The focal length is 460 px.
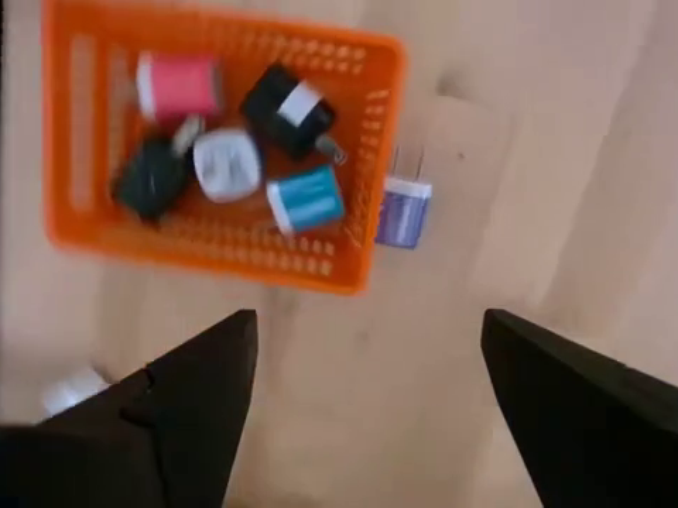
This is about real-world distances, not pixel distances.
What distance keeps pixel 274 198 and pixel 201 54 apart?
0.075 meters

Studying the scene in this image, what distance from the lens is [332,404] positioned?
28.2 centimetres

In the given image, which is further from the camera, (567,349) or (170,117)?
(170,117)

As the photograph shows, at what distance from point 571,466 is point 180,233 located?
213 mm

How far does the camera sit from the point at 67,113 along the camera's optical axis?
0.657 feet

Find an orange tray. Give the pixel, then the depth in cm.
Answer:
(95, 225), 22.4 cm

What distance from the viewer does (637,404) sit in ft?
0.206

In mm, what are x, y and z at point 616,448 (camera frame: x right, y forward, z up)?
(39, 64, -27)

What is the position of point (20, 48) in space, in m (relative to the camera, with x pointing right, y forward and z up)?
(-0.166, 0.235, 0.107)

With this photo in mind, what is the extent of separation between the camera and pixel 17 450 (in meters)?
0.036

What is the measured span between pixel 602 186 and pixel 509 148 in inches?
2.16

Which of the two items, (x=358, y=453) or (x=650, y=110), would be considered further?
(x=358, y=453)

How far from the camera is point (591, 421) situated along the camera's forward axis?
2.73 inches

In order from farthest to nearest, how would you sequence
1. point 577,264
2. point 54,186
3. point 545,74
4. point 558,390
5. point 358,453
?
point 358,453, point 577,264, point 545,74, point 54,186, point 558,390

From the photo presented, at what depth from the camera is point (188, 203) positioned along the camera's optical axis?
0.247m

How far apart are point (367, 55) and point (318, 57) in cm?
2.6

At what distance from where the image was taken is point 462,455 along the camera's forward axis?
0.289m

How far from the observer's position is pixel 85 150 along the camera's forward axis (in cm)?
21.7
